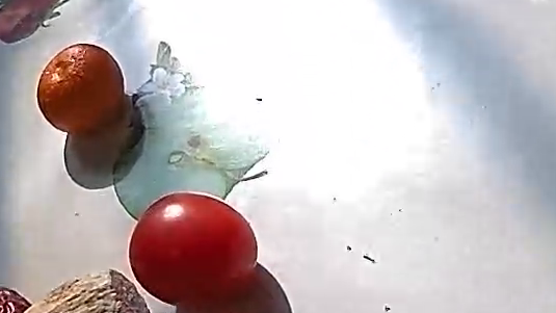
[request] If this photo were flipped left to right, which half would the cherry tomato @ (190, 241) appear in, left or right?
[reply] Right.
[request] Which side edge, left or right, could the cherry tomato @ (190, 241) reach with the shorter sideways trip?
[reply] Left.
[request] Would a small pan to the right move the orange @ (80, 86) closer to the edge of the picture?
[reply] Yes.
